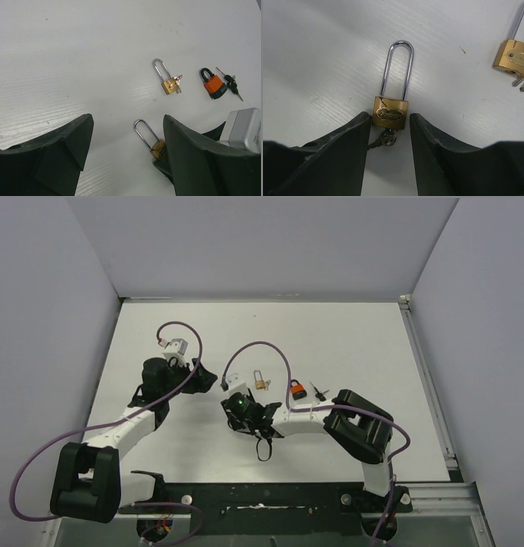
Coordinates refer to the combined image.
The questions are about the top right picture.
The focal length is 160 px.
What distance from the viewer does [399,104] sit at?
0.458 ft

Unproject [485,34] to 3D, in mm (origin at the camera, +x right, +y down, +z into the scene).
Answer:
(88, -59, 150)

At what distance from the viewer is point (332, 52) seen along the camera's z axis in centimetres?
15.0

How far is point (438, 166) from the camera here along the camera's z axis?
0.202 ft

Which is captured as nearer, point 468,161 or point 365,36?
point 468,161

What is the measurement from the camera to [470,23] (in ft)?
0.490

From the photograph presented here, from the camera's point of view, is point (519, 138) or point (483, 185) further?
point (519, 138)

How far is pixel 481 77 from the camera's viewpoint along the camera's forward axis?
5.95 inches

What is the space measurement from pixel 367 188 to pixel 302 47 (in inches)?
5.87

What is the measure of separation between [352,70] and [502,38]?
14.5cm

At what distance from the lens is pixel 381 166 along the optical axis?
154 mm

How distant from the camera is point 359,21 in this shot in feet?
0.489

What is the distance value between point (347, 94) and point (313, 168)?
10.6 cm

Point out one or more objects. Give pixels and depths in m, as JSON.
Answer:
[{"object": "brass padlock", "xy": [390, 112], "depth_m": 0.139}]

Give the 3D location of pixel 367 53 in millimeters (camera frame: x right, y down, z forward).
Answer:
(-23, -40, 150)

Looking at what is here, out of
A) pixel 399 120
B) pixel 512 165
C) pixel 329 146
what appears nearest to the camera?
pixel 512 165

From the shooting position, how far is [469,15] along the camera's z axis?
0.489 ft

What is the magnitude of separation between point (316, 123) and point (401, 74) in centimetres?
9.4
